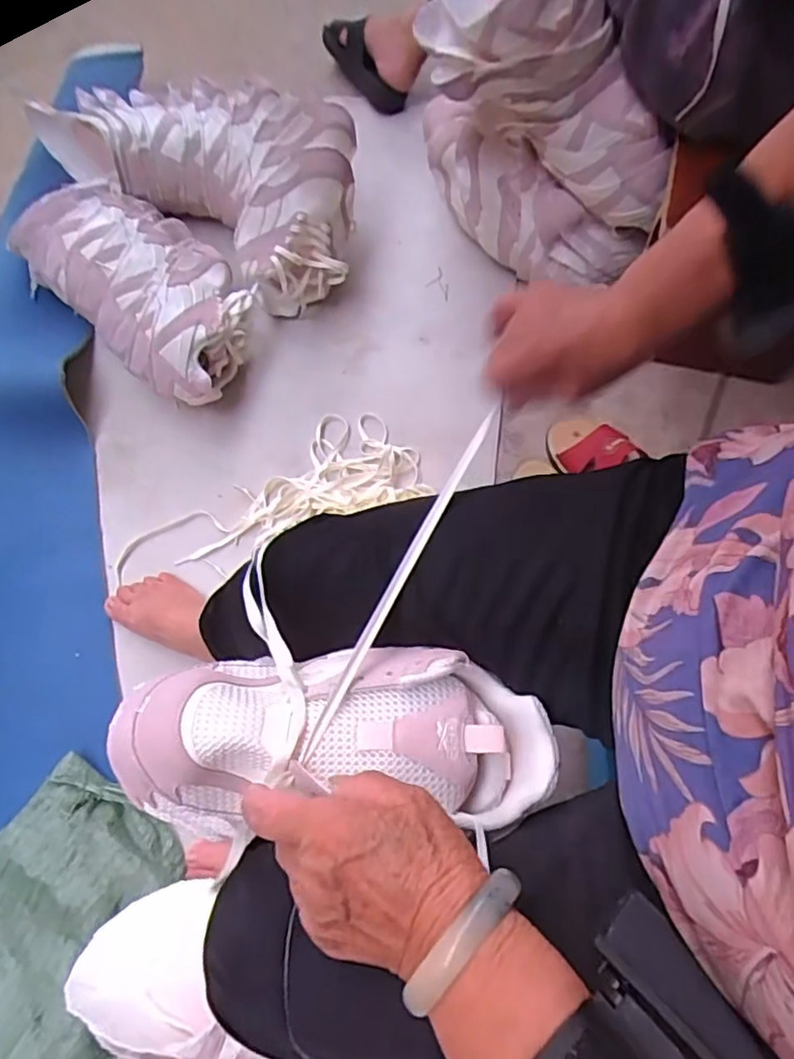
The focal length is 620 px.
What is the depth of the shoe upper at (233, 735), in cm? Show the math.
Opposite edges: (107, 749), (554, 735)
Physical span ~ 26.2 cm
Span in the image = sqrt((554 - 107)**2 + (749 - 735)**2) = 447 px
Distance = focal length * physical span / span in the image = 620 * 26.2 / 447 = 36.3 cm
